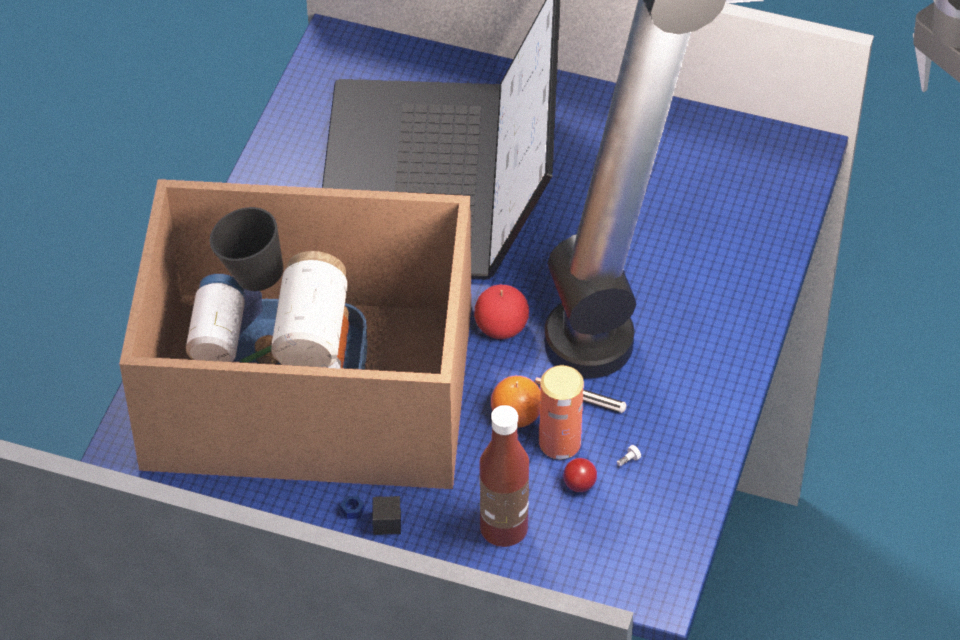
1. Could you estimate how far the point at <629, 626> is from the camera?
8.0 feet
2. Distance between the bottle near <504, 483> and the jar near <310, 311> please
1.1 feet
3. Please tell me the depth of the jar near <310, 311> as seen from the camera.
10.3 feet
